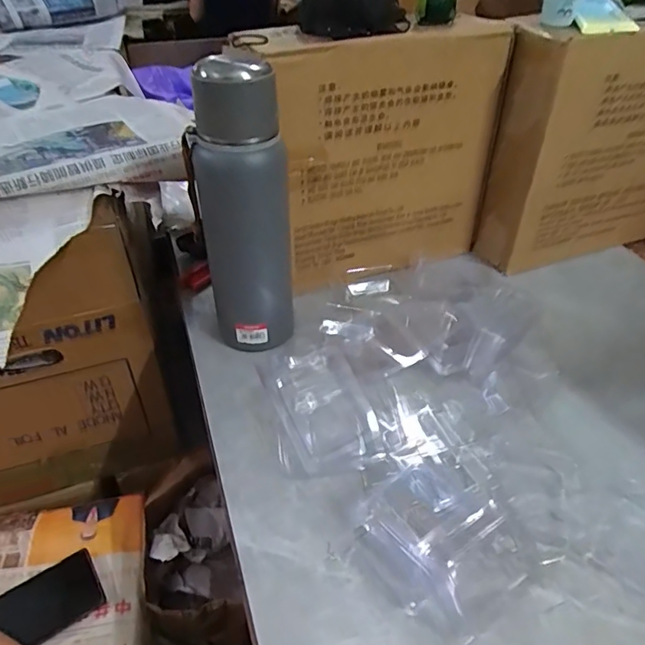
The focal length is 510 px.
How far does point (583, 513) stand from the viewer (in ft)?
1.326

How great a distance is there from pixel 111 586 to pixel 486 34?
764 mm

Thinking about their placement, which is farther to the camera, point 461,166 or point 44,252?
point 461,166

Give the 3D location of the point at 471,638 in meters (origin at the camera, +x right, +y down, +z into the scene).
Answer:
(0.097, 0.206, 0.333)

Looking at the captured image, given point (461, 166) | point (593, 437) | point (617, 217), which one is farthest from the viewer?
point (617, 217)

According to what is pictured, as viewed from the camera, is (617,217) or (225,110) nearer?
(225,110)

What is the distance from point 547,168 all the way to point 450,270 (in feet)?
0.515

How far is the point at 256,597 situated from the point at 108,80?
34.10 inches

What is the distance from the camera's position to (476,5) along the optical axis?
0.719 m

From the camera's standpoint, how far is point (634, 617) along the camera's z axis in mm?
344

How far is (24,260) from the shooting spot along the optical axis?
1.499 feet

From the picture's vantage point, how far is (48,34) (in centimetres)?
121.5

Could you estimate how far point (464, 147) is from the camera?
60.2cm

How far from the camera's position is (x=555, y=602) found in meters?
0.351

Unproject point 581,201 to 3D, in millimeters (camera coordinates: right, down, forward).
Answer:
(326, -152, 643)

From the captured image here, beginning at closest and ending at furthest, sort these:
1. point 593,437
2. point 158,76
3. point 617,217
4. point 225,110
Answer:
point 225,110 < point 593,437 < point 617,217 < point 158,76

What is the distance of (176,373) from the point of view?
718 mm

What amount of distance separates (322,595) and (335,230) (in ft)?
1.267

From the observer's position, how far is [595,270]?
67.1 centimetres

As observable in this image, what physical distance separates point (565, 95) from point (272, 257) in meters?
0.348

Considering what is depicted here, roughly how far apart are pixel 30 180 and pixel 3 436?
0.388 m

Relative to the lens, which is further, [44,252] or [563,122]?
[563,122]

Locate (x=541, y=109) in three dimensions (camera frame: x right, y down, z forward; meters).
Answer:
(0.234, -0.228, 0.544)
